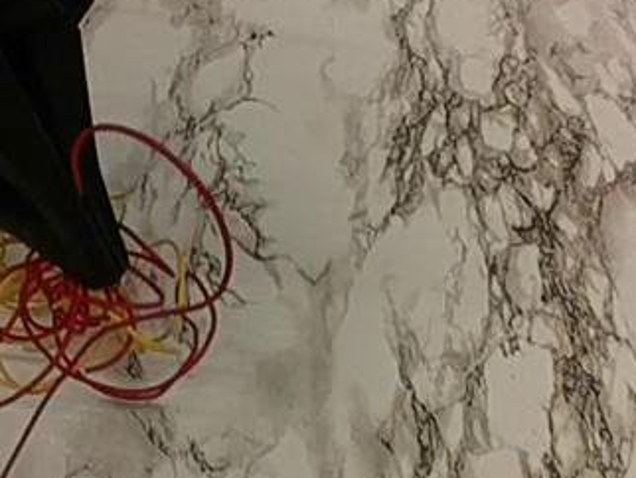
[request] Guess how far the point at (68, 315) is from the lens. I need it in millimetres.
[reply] I'd estimate 275 mm.
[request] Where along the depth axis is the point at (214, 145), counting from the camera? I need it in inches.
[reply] I'd say 13.6 in.
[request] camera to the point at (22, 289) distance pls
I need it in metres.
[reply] I'd say 0.270 m.
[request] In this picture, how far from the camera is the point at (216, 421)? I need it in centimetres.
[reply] Roughly 28.4 cm.
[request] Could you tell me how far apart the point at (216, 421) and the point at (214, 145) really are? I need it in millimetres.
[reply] About 141 mm.
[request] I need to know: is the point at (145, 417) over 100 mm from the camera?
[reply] Yes
